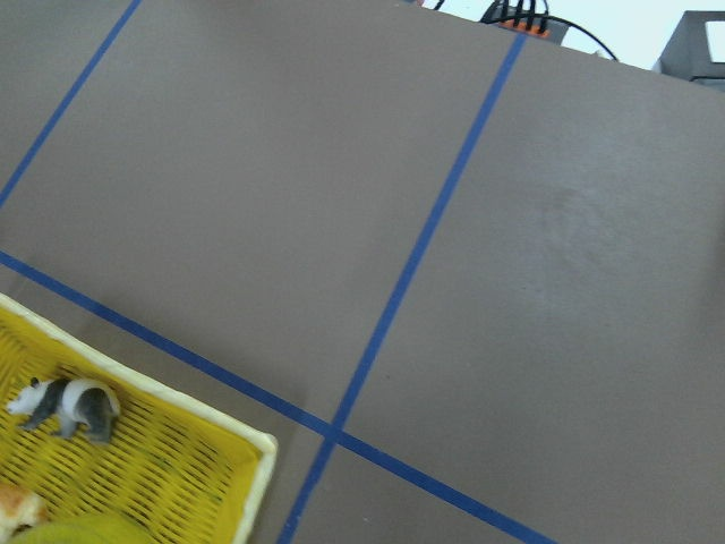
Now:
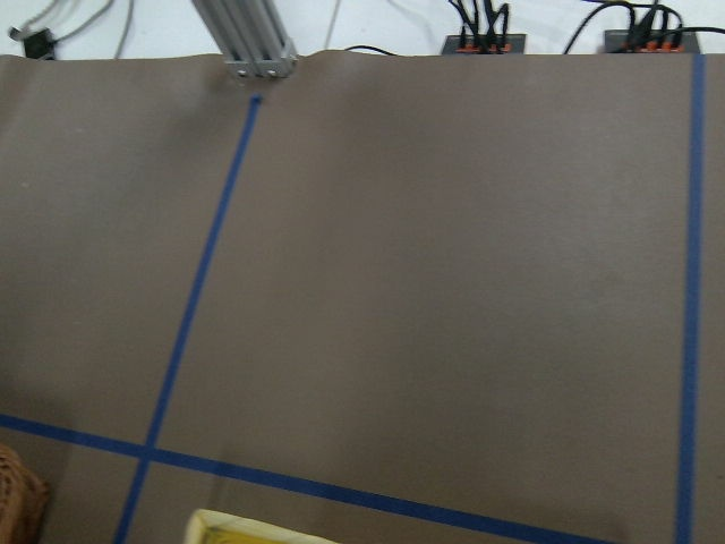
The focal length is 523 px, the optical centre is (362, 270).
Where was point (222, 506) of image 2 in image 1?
[15, 298]
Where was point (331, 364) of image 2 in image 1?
[135, 213]
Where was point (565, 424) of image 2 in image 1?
[289, 302]
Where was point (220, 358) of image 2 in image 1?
[54, 187]
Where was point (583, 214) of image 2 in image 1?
[375, 145]
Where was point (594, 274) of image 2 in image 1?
[361, 194]
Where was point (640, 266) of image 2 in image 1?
[399, 197]
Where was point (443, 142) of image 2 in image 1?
[294, 56]
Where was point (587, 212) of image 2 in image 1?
[379, 144]
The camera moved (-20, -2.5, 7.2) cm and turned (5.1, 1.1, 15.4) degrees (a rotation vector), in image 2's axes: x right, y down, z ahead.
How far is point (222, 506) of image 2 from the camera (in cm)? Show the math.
Same point in image 1: (15, 298)
Lens distortion: small
Corrected for the turn = (15, 298) rotated by (-5.1, -1.1, -15.4) degrees = (21, 441)
Disparity in x = 21 − 222 = -201 px
Pixels from centre = 21 − 362 = -341 px
Depth = (focal length × move right − pixels from centre × move ahead) / disparity = (523 × (-20) − (-341) × 7.2) / (-201) = (-10460 − (-2455.2)) / (-201) = -8004.8 / (-201) = 39.8 cm
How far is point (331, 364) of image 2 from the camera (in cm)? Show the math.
Same point in image 1: (135, 213)
Lens distortion: small
Corrected for the turn = (135, 213) rotated by (-5.1, -1.1, -15.4) degrees = (122, 323)
Disparity in x = 122 − 331 = -209 px
Pixels from centre = 122 − 362 = -240 px
Depth = (focal length × move right − pixels from centre × move ahead) / disparity = (523 × (-20) − (-240) × 7.2) / (-209) = (-10460 − (-1728)) / (-209) = -8732 / (-209) = 41.8 cm
